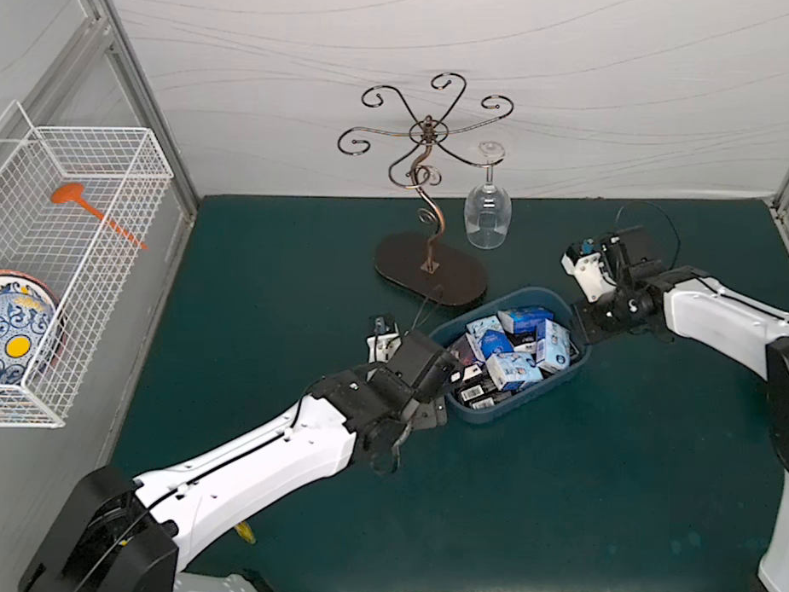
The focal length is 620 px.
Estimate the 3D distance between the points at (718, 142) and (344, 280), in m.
0.748
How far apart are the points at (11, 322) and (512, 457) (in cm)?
63.8
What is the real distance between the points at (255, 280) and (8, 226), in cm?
46.5
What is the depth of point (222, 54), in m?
1.005
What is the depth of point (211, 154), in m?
1.171
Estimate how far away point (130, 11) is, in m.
0.959
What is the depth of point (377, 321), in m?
0.755
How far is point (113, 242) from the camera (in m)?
0.691
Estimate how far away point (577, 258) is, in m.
0.912
